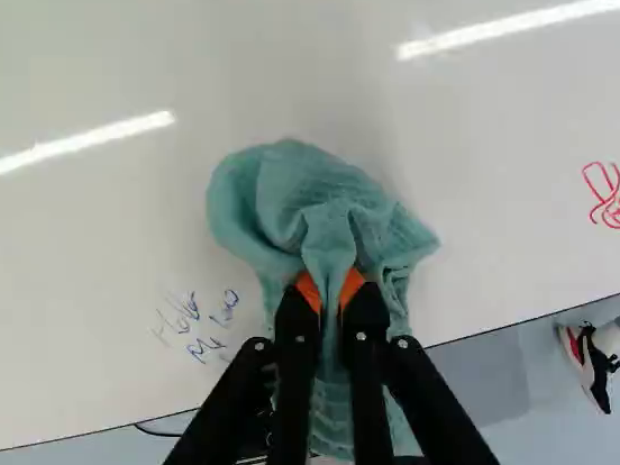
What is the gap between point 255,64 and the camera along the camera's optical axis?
0.204 meters

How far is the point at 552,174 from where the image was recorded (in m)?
0.200

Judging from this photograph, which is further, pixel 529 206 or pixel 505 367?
pixel 505 367

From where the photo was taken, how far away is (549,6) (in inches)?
7.26

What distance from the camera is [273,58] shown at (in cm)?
20.2

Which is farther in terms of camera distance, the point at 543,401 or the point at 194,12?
the point at 543,401

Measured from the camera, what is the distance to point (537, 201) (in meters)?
0.203

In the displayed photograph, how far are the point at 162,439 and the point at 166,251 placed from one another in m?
1.307

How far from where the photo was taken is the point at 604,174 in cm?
19.8

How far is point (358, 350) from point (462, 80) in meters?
0.209

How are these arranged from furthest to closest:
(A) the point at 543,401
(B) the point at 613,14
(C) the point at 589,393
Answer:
1. (A) the point at 543,401
2. (C) the point at 589,393
3. (B) the point at 613,14

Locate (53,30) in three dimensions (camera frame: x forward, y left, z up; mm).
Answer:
(210, 199, 156)

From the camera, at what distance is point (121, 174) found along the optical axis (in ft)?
0.721

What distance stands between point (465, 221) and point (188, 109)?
0.235 meters

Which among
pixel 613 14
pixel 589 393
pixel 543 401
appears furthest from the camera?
pixel 543 401

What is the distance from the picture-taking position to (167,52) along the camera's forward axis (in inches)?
8.13

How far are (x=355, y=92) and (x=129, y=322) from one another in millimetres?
262

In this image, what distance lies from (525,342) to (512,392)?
0.217m

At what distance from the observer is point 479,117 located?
0.650 feet

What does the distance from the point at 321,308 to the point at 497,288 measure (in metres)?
0.161

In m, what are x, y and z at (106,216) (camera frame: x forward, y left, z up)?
(0.225, 0.163, 0.013)

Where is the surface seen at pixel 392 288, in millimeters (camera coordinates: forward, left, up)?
(180, -57, -38)
